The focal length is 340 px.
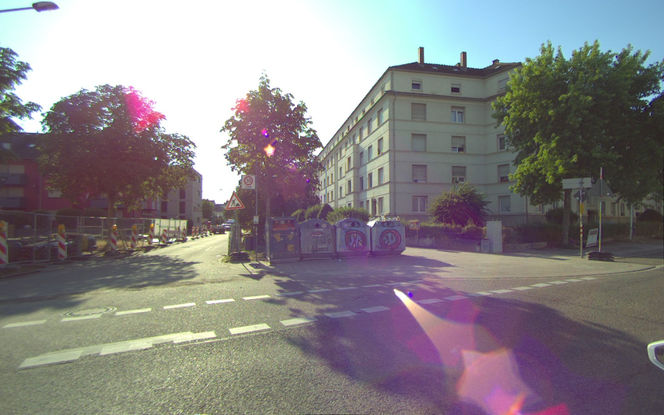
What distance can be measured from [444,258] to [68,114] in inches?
867

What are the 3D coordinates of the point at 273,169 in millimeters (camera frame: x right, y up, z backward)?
(-3055, 1915, -16881)

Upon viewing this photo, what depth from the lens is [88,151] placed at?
20.4m

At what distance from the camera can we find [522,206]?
106 feet

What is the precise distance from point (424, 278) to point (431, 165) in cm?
2746

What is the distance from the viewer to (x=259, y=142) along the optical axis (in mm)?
14867

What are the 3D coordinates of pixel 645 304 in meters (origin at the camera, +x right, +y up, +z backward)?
(5.44, -1.58, -5.95)

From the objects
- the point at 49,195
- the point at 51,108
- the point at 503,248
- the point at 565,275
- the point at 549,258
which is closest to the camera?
the point at 565,275

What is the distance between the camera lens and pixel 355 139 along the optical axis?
4469 cm

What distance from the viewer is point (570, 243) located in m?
19.7

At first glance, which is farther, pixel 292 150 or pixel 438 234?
pixel 438 234

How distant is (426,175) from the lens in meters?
34.2

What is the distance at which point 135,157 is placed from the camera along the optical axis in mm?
20299

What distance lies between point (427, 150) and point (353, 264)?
2537cm

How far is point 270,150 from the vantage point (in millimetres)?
16307

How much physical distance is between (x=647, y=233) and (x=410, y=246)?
2744 cm

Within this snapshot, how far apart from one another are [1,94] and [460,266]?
1740 cm

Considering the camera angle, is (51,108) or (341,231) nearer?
(341,231)

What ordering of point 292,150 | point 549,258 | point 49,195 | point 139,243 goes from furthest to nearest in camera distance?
point 49,195 > point 139,243 > point 292,150 > point 549,258

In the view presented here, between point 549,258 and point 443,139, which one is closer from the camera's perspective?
point 549,258

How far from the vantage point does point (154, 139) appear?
23.5 metres

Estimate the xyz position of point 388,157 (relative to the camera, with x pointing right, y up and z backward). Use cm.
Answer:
(533, 499, -3341)

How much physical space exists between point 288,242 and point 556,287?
363 inches
